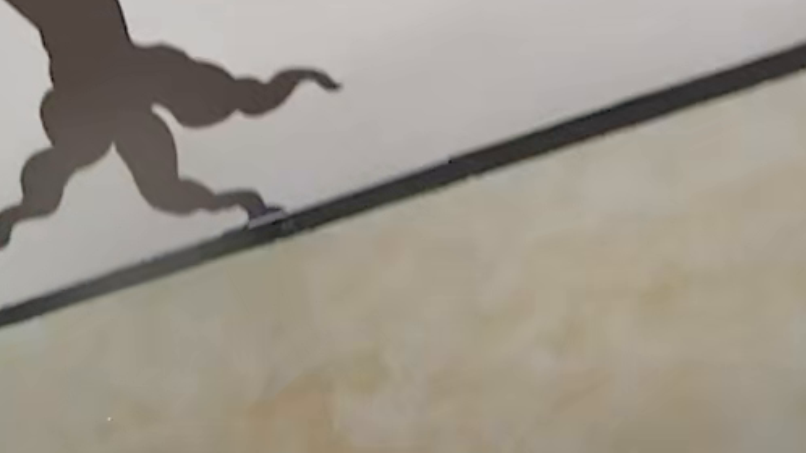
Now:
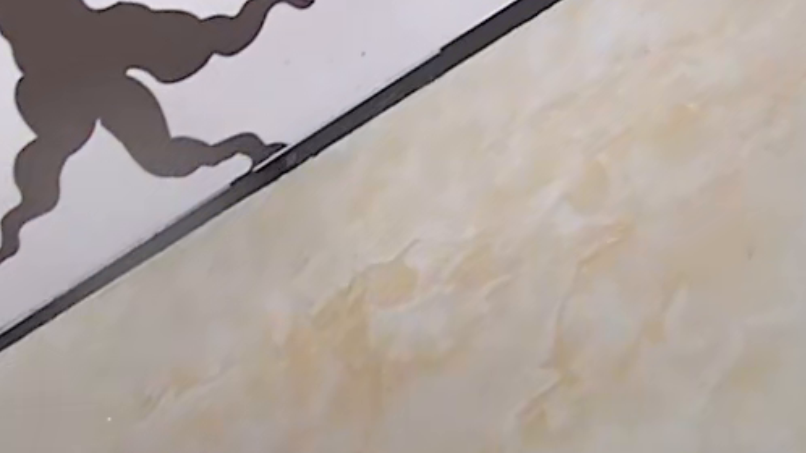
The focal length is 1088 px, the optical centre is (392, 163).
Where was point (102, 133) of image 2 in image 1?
[114, 157]
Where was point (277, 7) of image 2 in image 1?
[306, 83]
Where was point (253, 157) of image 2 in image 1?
[250, 214]
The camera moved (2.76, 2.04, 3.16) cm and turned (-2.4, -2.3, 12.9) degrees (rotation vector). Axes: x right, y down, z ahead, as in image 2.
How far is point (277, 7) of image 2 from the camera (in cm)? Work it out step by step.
Same point in image 1: (306, 83)
Lens distortion: small, but non-square pixels can throw off triangulation
Depth by eye ~ 59.2 cm
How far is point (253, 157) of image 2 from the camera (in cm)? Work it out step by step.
Same point in image 1: (250, 214)
Lens distortion: small
Without the rotation = (250, 214) rotated by (2.4, 2.3, -12.9) degrees = (304, 194)
Disparity in x = 304 - 253 = 51 px
Pixels from centre = 304 - 392 = -88 px
Depth = (focal length * move right - pixels from centre * move ahead) / disparity = (1088 * 2.76 - (-88) * 3.16) / 51 = (3002.88 - (-278.08)) / 51 = 3280.96 / 51 = 64.3 cm
